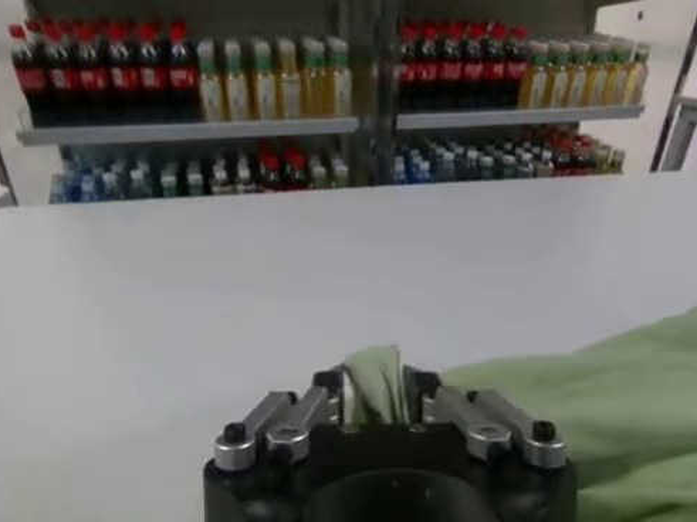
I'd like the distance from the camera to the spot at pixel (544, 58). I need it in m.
roughly 1.4 m
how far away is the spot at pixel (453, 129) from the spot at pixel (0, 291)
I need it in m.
roughly 1.6 m
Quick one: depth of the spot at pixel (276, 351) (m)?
roughly 0.3 m
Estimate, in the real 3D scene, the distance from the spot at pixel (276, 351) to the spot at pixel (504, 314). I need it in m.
roughly 0.2 m
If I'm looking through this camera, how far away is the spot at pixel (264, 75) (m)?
roughly 1.3 m
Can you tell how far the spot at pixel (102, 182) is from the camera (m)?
roughly 1.3 m
